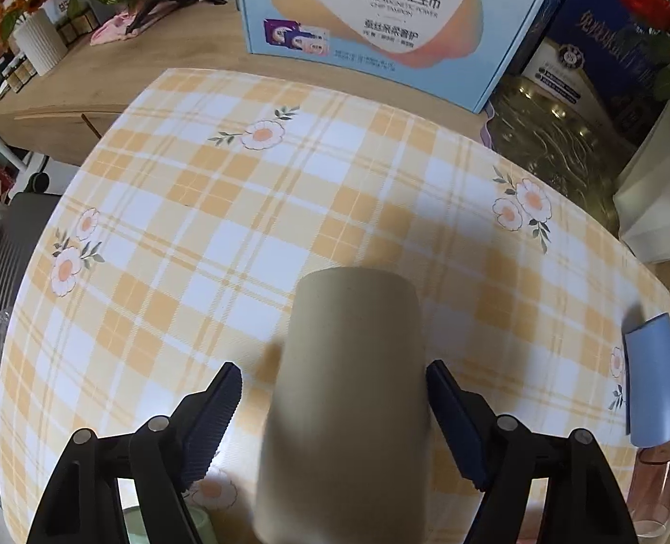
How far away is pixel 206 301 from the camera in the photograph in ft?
0.484

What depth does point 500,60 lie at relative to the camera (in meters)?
0.181

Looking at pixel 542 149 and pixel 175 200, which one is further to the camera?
pixel 542 149

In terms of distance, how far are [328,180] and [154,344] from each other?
14.2cm

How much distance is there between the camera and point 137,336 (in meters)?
0.137

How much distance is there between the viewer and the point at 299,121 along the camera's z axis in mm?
192

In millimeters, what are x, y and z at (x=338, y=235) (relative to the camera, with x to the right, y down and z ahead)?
(2, -20, 165)

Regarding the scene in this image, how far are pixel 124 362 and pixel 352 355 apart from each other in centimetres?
13.6

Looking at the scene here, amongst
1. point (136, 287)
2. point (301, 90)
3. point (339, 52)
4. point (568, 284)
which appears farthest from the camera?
point (339, 52)

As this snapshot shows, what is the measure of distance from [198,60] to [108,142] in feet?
0.560

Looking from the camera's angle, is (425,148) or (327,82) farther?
(327,82)

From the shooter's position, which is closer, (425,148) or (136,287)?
(136,287)

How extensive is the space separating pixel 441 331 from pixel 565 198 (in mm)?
183

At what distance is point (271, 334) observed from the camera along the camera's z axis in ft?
0.476

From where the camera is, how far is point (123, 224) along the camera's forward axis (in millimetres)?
158

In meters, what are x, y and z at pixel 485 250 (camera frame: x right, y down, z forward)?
(0.096, -0.015, 0.170)

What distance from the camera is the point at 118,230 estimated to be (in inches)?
6.14

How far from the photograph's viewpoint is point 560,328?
15.8 centimetres

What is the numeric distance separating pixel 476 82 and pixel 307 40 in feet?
0.567

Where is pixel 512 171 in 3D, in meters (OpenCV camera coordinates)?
(0.142, -0.083, 0.196)

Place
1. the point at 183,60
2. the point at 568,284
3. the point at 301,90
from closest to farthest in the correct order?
1. the point at 568,284
2. the point at 301,90
3. the point at 183,60

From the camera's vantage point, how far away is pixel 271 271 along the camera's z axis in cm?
15.5

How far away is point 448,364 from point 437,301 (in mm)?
35
